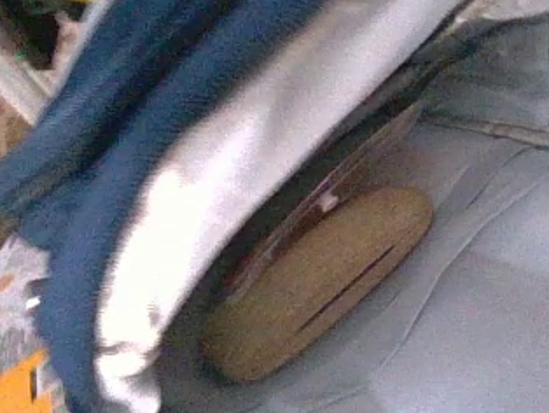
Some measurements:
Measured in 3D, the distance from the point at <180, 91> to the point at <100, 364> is eight centimetres.
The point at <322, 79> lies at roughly eighteen centimetres from the camera.
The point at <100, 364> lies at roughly nineteen centimetres from the camera.
